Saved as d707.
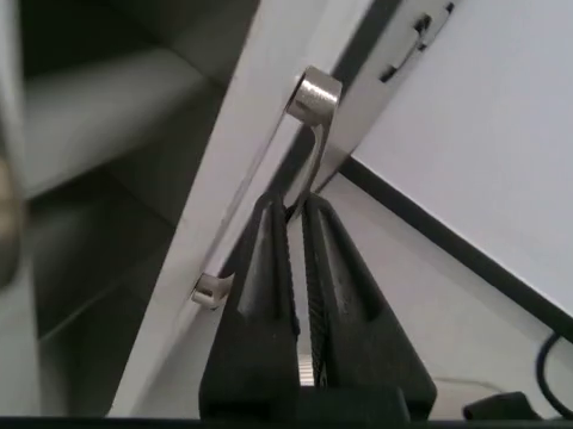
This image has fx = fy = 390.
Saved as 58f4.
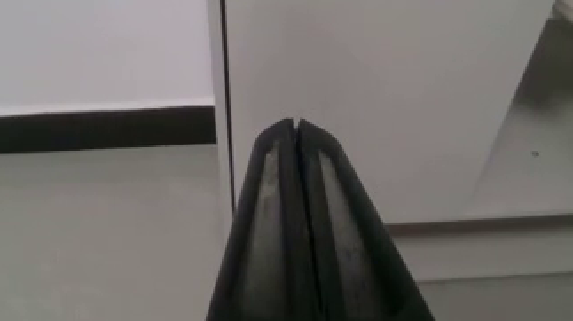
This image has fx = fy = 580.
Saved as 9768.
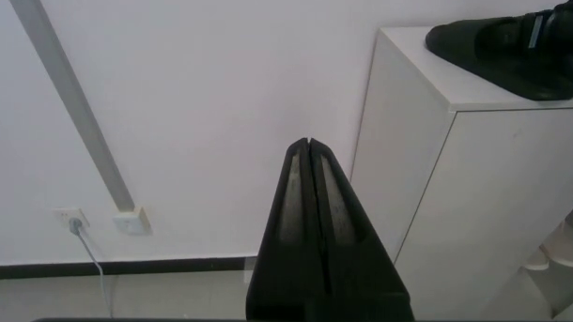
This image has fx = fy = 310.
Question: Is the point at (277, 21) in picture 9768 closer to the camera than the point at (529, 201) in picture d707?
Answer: yes

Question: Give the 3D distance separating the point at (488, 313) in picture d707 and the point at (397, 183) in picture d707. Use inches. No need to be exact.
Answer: 18 inches

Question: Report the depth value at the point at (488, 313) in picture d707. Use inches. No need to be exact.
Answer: 46 inches

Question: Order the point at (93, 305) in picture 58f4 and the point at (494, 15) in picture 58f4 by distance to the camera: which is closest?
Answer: the point at (494, 15) in picture 58f4

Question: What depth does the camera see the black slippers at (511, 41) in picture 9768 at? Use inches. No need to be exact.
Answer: 13 inches

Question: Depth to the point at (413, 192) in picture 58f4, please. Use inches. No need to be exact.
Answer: 20 inches

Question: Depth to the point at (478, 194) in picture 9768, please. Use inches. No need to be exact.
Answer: 14 inches

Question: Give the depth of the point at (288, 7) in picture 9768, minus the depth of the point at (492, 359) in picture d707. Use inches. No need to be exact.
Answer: -25 inches

